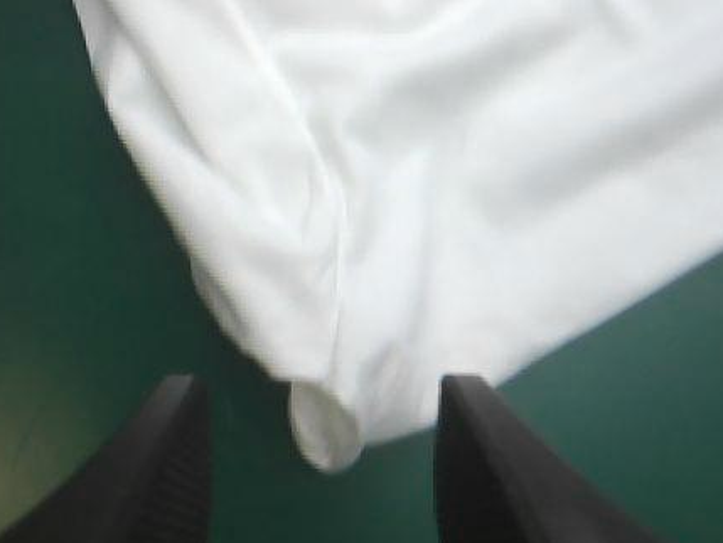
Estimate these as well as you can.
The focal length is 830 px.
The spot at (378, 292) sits 271 mm from the camera.
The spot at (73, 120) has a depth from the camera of 282 mm.
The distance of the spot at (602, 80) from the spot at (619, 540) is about 240 mm.
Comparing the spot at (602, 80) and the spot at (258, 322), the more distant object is the spot at (602, 80).
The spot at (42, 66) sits 281 mm from the camera.
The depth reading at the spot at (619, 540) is 79 mm.
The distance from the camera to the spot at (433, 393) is 286 mm.
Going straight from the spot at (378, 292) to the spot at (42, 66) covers 140 mm.
